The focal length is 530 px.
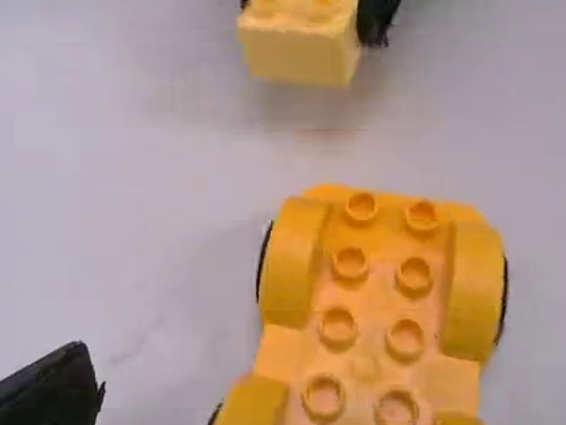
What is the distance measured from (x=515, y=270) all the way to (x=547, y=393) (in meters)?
0.035

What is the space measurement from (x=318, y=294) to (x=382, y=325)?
0.017 meters

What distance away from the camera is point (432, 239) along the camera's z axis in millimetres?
133

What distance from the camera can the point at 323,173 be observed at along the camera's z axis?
0.574 feet

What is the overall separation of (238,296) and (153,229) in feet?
0.120

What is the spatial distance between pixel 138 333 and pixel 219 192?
5.0cm

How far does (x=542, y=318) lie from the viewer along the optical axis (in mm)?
142

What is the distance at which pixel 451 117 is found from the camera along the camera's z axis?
182 mm

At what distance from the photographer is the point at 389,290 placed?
0.127m

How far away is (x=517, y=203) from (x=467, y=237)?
0.051 meters

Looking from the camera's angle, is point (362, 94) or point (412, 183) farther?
point (362, 94)

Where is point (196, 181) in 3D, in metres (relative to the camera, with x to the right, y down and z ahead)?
(-0.028, -0.010, 0.179)

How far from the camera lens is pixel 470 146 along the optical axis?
174 mm

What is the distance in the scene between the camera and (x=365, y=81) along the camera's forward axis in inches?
7.67

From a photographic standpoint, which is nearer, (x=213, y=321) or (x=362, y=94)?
(x=213, y=321)

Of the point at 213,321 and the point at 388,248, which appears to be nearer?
the point at 388,248

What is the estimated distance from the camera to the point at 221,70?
205mm

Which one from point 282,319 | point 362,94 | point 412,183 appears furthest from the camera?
point 362,94

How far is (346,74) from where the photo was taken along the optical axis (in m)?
0.151

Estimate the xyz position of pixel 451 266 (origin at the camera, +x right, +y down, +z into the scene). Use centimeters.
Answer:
(4.0, 1.3, 12.1)

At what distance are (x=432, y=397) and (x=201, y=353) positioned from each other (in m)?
0.065

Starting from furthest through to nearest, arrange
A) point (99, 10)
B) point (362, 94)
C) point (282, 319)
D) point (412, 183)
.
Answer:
point (99, 10), point (362, 94), point (412, 183), point (282, 319)

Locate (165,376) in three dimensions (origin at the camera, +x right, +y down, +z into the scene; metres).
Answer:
(-0.031, 0.044, 0.148)
